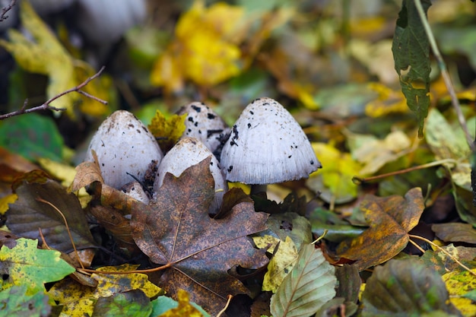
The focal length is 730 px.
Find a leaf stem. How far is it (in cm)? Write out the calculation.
Position in the image: (401, 171)
Endpoints: (353, 182), (455, 160)
Apparent size = sqrt((455 - 353)^2 + (182 - 160)^2) = 104 px
Real size: about 6.6 cm
Depth = focal length * real size / apparent size = 730 * 6.6 / 104 = 46.3 cm
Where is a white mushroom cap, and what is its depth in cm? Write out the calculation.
Position in the image: (267, 147)
Endpoints: (228, 140), (315, 154)
Apparent size = sqrt((315 - 228)^2 + (154 - 140)^2) = 88 px
Real size: about 4.6 cm
Depth = focal length * real size / apparent size = 730 * 4.6 / 88 = 38.2 cm
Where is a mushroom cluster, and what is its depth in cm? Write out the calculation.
Position in the image: (200, 141)
Endpoints: (86, 156), (309, 145)
Apparent size = sqrt((309 - 86)^2 + (156 - 145)^2) = 223 px
Real size: about 12.0 cm
Depth = focal length * real size / apparent size = 730 * 12.0 / 223 = 39.3 cm
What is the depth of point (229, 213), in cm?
37.1
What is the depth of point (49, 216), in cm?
39.4
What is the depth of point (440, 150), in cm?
46.0
